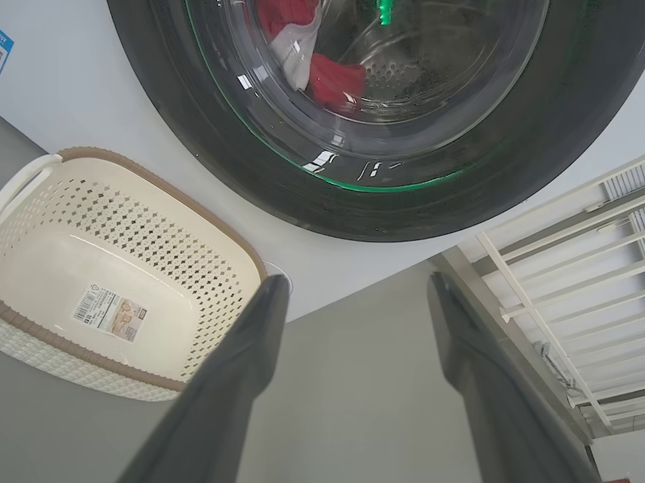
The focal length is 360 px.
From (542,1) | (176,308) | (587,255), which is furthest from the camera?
(587,255)

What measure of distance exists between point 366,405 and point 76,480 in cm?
52.0

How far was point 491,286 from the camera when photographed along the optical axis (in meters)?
1.591

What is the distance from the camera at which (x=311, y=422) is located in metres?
0.643

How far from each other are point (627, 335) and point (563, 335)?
0.969 ft

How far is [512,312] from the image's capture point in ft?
5.152

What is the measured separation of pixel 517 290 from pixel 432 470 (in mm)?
941

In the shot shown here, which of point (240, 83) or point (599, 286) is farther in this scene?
point (599, 286)

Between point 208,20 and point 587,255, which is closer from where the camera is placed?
point 208,20

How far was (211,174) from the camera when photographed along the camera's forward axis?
18.27 inches

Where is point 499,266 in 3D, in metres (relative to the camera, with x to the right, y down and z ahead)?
(0.733, 0.108, 1.448)

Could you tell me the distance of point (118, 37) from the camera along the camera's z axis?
1.092ft

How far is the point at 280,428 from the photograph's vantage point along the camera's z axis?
0.594 metres

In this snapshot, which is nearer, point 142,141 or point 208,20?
point 208,20

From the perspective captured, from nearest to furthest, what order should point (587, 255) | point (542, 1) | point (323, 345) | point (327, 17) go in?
point (542, 1), point (327, 17), point (323, 345), point (587, 255)

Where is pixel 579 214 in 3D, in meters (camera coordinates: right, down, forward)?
(0.998, -0.101, 1.313)

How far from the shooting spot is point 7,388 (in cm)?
38.7

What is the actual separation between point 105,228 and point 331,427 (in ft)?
1.640

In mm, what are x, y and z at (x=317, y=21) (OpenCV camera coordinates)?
(-7, -258, 412)

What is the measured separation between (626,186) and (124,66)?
4.889 ft

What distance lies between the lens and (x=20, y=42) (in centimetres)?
39.0

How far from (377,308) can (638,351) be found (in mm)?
1615

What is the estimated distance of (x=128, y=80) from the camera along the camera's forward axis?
15.67 inches
